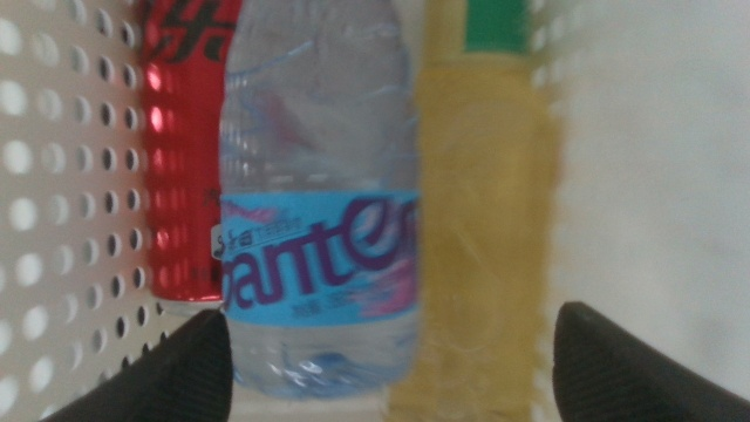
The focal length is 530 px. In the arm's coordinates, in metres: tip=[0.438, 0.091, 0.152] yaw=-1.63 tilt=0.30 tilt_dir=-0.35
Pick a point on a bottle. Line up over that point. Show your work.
Bottle: at (324, 229)
Where the gripper would land: (377, 303)
Error right in the picture ≈ -0.015 m
Error up in the picture ≈ 0.023 m
Picture right, in the arm's axes = (cos(yaw), sin(yaw)) = (cos(-1.63), sin(-1.63)) = (-0.059, -0.998)
Picture up, in the arm's axes = (-sin(yaw), cos(yaw)) = (0.998, -0.059)
Move = error right · picture right + error up · picture up = -0.015 · (-0.059, -0.998) + 0.023 · (0.998, -0.059) = (0.024, 0.014) m
Goal = tip + move = (0.438, 0.091) + (0.024, 0.014) = (0.462, 0.105) m
Length of the move = √(0.024² + 0.014²) = 0.028 m
Lined up to begin with (within 0.02 m)? 0.028 ≥ 0.02, so no
